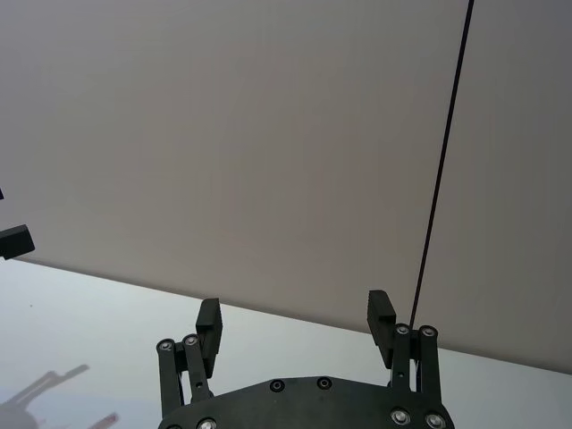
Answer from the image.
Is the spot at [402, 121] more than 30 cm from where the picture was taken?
yes

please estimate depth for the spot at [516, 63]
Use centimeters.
35.8 cm

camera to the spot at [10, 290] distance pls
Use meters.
0.481 m

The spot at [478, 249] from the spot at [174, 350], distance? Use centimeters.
39.4 cm

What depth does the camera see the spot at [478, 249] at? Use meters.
0.423 m

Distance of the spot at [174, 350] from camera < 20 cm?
yes

